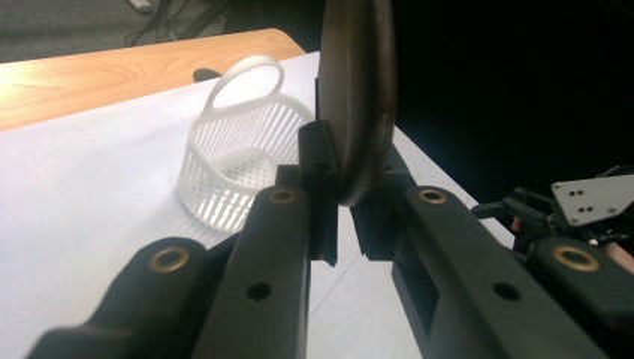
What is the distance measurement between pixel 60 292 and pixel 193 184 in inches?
4.67

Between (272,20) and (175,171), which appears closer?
(175,171)

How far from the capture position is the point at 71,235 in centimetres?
25.3

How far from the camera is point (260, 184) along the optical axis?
14.45 inches

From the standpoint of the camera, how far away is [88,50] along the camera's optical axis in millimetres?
1182

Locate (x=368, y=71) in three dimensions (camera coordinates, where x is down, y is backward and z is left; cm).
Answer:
(-2.2, -6.6, -1.1)

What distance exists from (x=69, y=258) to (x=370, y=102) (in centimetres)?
27.6

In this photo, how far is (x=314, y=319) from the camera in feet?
1.02

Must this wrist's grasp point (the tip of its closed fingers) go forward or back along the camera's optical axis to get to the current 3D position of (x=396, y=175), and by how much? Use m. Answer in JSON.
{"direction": "back", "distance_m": 0.019}

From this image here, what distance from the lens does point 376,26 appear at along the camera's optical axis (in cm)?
6.4

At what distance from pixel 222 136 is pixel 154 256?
0.27m

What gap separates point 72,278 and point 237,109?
0.18 m

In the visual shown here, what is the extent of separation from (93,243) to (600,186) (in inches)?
18.63

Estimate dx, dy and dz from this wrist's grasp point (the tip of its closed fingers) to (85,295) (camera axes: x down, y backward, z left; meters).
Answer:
(0.090, -0.128, 0.174)

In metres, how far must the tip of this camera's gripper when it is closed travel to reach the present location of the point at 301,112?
0.24

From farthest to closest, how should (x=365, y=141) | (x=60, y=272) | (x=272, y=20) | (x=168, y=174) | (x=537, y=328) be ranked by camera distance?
1. (x=272, y=20)
2. (x=168, y=174)
3. (x=60, y=272)
4. (x=365, y=141)
5. (x=537, y=328)

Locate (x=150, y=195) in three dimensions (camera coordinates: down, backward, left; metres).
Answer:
(0.014, -0.303, 0.157)

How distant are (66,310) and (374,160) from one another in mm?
260

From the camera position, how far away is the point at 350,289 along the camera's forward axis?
350 mm

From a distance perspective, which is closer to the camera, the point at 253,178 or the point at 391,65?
the point at 391,65

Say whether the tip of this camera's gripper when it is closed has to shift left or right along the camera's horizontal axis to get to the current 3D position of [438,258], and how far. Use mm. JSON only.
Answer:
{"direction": "right", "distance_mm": 19}

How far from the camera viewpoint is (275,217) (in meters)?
0.07

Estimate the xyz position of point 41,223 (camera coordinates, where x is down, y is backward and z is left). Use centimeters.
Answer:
(3.4, -24.9, 21.3)

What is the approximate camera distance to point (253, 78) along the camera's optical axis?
1.567ft

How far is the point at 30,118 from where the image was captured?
31.0cm

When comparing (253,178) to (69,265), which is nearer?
(69,265)

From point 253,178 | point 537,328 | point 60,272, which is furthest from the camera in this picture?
point 253,178
